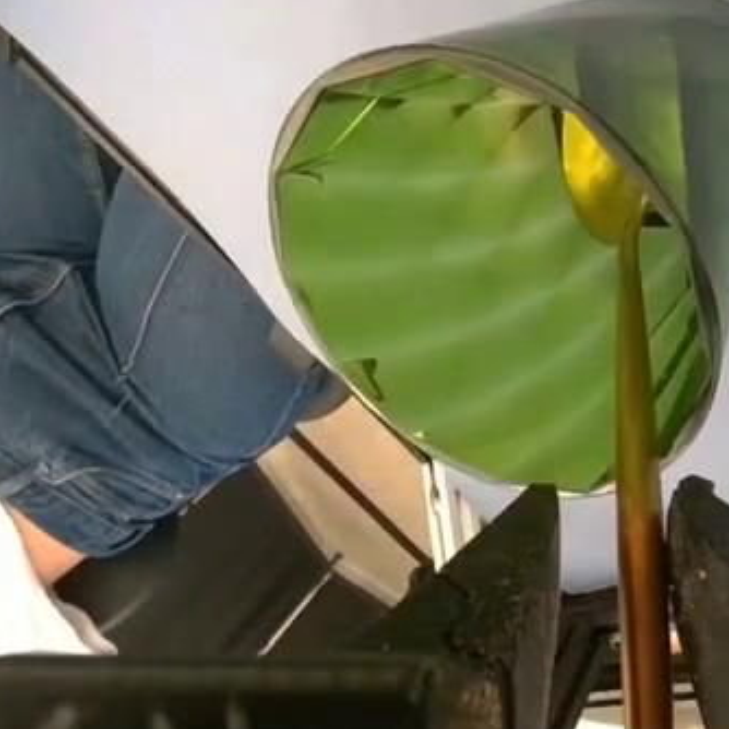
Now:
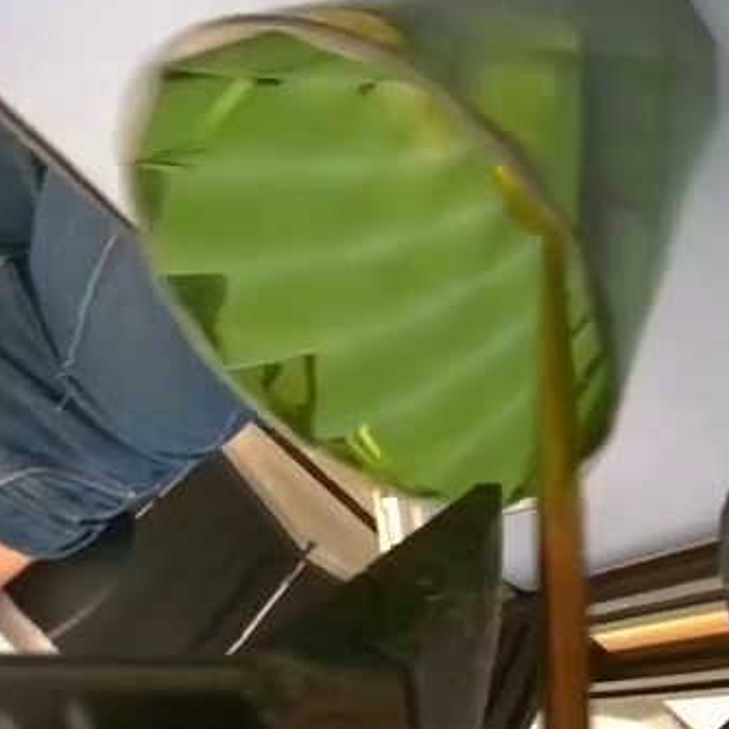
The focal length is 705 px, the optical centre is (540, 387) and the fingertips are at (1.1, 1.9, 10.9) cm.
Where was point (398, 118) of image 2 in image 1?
[486, 136]
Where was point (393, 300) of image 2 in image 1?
[475, 305]
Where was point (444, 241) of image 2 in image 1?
[523, 250]
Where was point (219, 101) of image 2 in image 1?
[351, 113]
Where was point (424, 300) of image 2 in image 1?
[503, 305]
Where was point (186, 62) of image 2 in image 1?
[344, 84]
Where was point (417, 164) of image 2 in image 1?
[501, 178]
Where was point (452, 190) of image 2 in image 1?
[531, 203]
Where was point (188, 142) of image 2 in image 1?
[324, 155]
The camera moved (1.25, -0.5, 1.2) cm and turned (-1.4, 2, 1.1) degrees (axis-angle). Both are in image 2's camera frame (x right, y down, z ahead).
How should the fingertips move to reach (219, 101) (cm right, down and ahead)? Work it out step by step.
Match in image 1: (351, 113)
Lens distortion: small
Corrected for the turn = (351, 113) rotated by (1.4, -2, -1.1) degrees = (317, 94)
Disparity in x = 317 − 219 = 98 px
Pixels from centre = 317 − 540 = -223 px
Depth = (focal length × move right − pixels from centre × move ahead) / disparity = (705 × 1.25 − (-223) × 1.2) / 98 = (881.25 − (-267.6)) / 98 = 1148.85 / 98 = 11.7 cm
Right of the camera = (x − centre x) × depth / focal length = (219 − 540) × 11.7 / 705 = -5.3 cm
Down from the camera = (y − centre y) × depth / focal length = (101 − 387) × 11.7 / 705 = -4.7 cm
From the fingertips = (right, down, depth) − fingertips = (-5.3, -4.7, 11.7) − (1.1, 1.9, 10.9) = (-6.4, -6.6, 0.8) cm
If I closed now, would that point be between the fingertips? no
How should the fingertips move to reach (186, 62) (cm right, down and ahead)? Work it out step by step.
Match in image 1: (344, 84)
Lens distortion: small
Corrected for the turn = (344, 84) rotated by (1.4, -2, -1.1) degrees = (309, 64)
Disparity in x = 309 − 186 = 123 px
Pixels from centre = 309 − 540 = -231 px
Depth = (focal length × move right − pixels from centre × move ahead) / disparity = (705 × 1.25 − (-231) × 1.2) / 123 = (881.25 − (-277.2)) / 123 = 1158.45 / 123 = 9.4 cm
Right of the camera = (x − centre x) × depth / focal length = (186 − 540) × 9.4 / 705 = -4.7 cm
Down from the camera = (y − centre y) × depth / focal length = (62 − 387) × 9.4 / 705 = -4.3 cm
From the fingertips = (right, down, depth) − fingertips = (-4.7, -4.3, 9.4) − (1.1, 1.9, 10.9) = (-5.8, -6.2, -1.5) cm
If I closed now, would that point be between the fingertips? no
